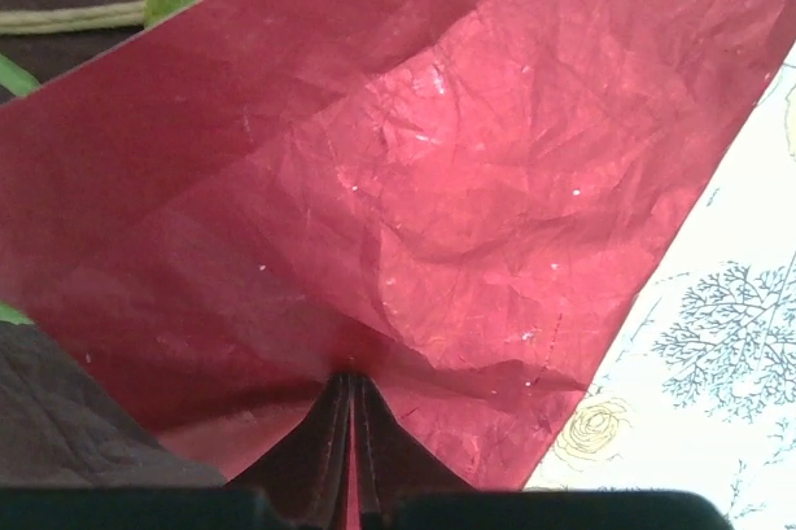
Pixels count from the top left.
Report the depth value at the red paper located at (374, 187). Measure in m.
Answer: 0.124 meters
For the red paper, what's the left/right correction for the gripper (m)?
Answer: 0.005 meters right
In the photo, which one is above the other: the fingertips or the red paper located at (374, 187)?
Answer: the red paper located at (374, 187)
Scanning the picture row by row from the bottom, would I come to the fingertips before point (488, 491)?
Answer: no
